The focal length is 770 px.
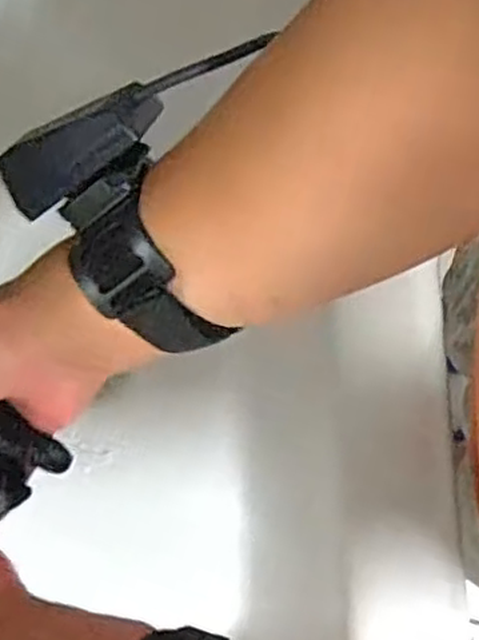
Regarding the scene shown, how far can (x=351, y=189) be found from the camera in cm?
25.4

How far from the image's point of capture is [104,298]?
11.55 inches

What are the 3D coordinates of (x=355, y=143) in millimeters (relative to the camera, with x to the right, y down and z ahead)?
(38, -58, 247)

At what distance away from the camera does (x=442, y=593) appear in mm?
447

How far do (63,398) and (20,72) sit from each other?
0.902 ft

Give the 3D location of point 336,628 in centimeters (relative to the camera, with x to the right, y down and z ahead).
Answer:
(6.5, 20.2, 54.0)

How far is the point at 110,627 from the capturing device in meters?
0.31

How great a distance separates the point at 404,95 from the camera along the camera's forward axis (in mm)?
235

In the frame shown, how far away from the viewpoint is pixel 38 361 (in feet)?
1.08

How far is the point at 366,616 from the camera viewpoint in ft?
1.50

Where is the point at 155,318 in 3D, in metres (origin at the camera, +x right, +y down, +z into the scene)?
(-0.032, -0.002, 0.295)

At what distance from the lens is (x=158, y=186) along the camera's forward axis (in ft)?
0.92

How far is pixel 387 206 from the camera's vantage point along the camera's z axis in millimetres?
256
